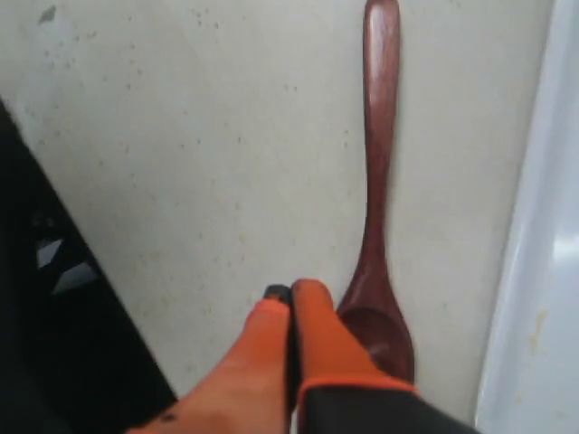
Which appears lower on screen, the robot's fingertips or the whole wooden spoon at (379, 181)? The robot's fingertips.
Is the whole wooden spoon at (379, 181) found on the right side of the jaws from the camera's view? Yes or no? Yes.
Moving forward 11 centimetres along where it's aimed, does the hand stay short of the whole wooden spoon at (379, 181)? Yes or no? No.
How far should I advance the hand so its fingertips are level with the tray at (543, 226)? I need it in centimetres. 6.7 centimetres.
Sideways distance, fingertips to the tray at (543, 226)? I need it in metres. 0.104 metres to the right.
